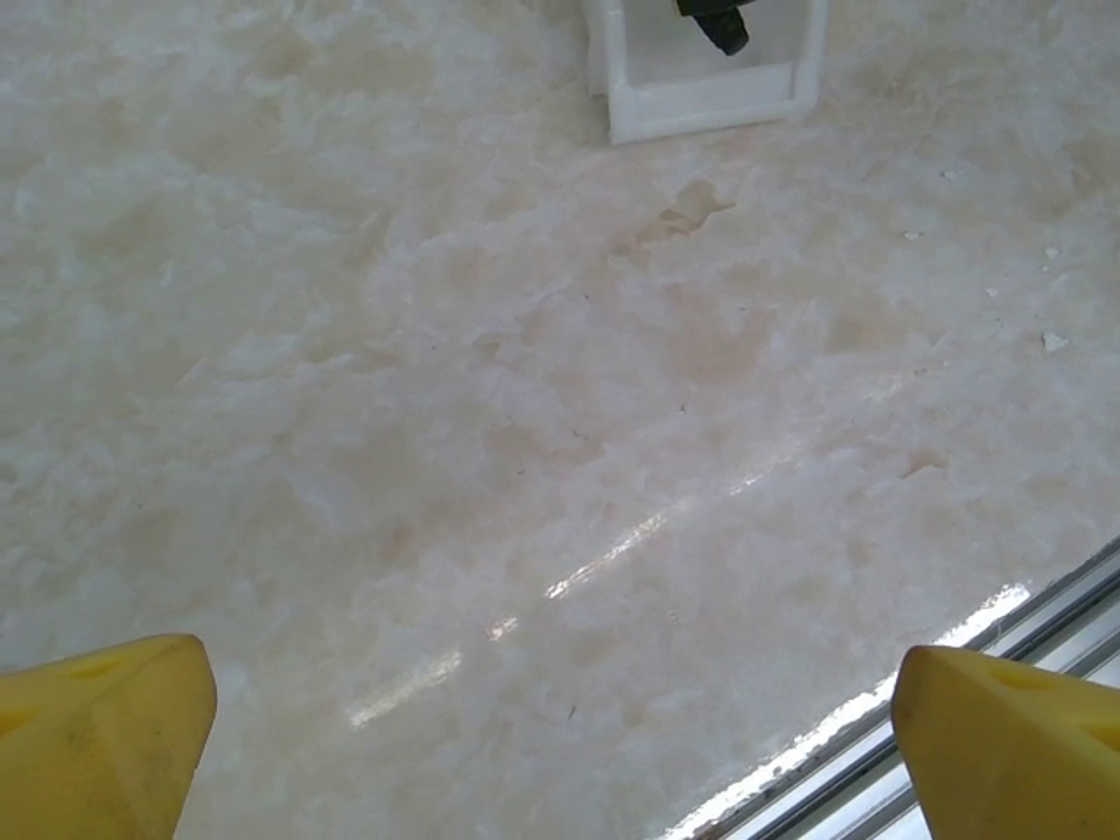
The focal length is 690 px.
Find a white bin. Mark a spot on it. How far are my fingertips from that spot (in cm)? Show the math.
Where the fingertips would meet: pixel (554, 677), depth ≈ 9.4 cm
White bin: pixel (748, 86), depth ≈ 38.3 cm
Ahead = object depth − fingertip depth = 38.3 − 9.4 = 28.9 cm
Right of the fingertips ≈ 11.1 cm
Down from the fingertips ≈ -22.4 cm
Total distance = √(ahead² + right² + down²) = √(28.9² + 11.1² + (-22.4)²) = 38.2 cm
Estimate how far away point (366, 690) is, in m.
0.337
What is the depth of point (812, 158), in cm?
41.7
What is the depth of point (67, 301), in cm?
39.0
